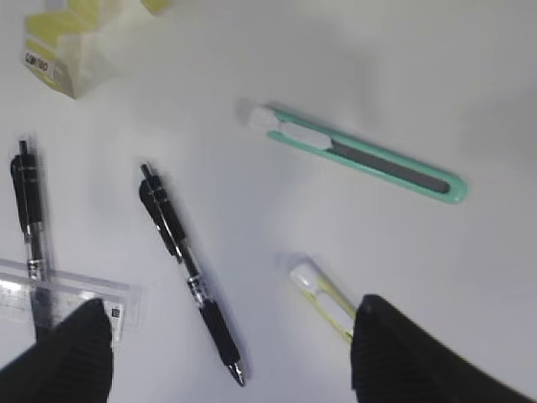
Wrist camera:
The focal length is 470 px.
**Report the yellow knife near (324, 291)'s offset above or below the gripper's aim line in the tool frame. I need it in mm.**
Down 82 mm

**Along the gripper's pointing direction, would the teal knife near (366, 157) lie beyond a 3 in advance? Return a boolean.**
True

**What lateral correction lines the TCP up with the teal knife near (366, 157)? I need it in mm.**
Right 81 mm

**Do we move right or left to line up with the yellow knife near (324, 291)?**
Right

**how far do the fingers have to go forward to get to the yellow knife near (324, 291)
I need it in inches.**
5.0 in

